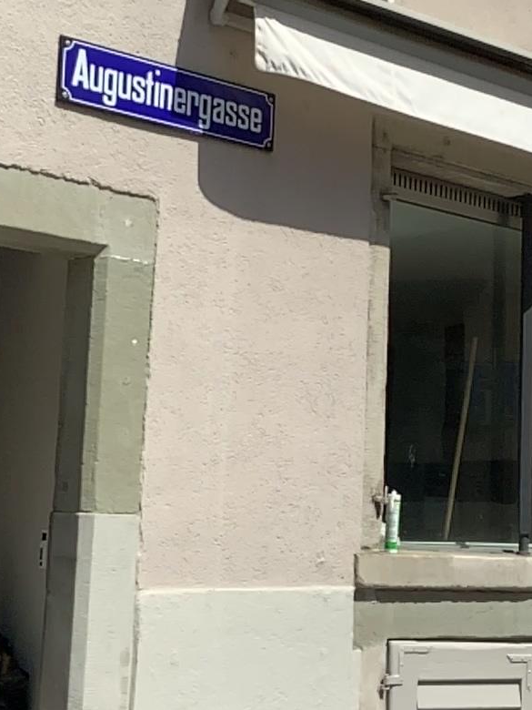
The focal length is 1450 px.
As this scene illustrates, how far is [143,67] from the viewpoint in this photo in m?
4.71

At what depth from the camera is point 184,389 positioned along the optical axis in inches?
190

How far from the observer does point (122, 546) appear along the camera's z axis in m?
4.62

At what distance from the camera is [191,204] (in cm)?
487
